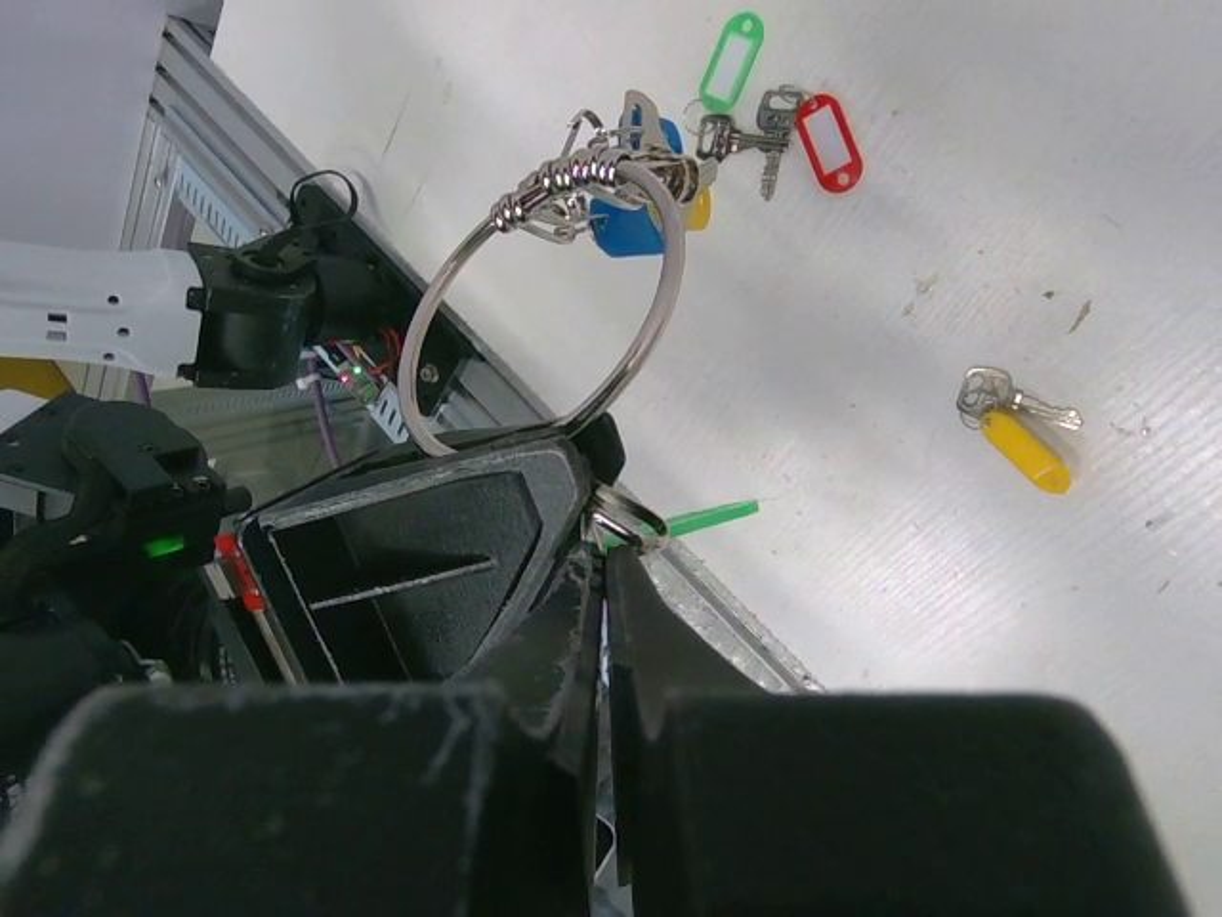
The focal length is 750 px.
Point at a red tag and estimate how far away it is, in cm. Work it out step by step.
Location: (825, 132)
Opposite edges: (811, 98), (847, 189)
Apparent span = √((847 - 811)² + (189 - 98)²) = 98 px
True span ≈ 4.8 cm
Distance from the camera = focal length × true span / apparent span = 750 × 4.8 / 98 = 36.7 cm
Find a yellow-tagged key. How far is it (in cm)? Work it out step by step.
Location: (1028, 453)
Opposite edges: (985, 413), (1068, 490)
Apparent span = √((1068 - 985)² + (490 - 413)²) = 113 px
True span ≈ 5.0 cm
Distance from the camera = focal length × true span / apparent span = 750 × 5.0 / 113 = 33.2 cm
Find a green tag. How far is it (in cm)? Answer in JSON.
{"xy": [739, 39], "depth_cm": 37.6}
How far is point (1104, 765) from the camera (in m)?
0.033
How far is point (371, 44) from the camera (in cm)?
50.6
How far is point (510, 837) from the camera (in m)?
0.039
